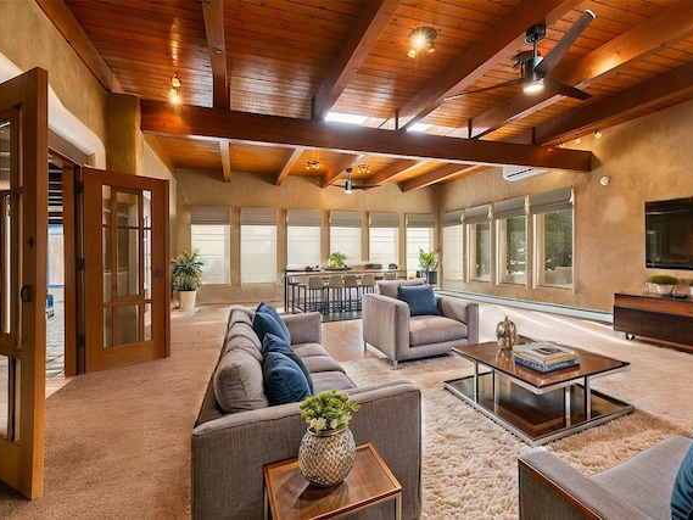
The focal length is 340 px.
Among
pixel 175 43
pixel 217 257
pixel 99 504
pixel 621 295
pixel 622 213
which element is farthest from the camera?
pixel 217 257

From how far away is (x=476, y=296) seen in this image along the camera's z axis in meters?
8.94

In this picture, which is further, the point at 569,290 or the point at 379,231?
the point at 379,231

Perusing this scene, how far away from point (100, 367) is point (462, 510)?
3.55 metres

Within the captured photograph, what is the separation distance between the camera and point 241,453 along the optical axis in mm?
1239

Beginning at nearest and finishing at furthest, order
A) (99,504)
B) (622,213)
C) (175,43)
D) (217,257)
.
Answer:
(99,504), (175,43), (622,213), (217,257)

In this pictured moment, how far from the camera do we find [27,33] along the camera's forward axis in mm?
2367

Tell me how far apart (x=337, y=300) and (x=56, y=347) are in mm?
5145

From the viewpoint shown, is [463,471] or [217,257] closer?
[463,471]

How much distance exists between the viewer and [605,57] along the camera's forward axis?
142 inches

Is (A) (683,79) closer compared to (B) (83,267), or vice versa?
(B) (83,267)

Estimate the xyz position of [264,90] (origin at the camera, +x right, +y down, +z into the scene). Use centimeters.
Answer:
(-105, -216, 432)

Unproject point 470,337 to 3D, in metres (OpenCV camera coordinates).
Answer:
(1.41, 0.89, 3.92)

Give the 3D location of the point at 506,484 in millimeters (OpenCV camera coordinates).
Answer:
(840, 1183, 1820)

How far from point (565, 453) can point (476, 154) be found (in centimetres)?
453

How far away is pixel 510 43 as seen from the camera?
9.82 feet

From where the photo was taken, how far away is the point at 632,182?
5523mm

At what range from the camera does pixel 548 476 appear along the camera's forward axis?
3.51 feet

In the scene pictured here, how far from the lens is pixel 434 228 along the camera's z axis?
1033 centimetres

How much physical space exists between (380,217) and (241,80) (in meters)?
6.12

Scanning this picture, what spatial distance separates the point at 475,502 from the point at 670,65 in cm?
526

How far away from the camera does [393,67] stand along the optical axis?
3.87m

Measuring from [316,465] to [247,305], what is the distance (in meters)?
7.56
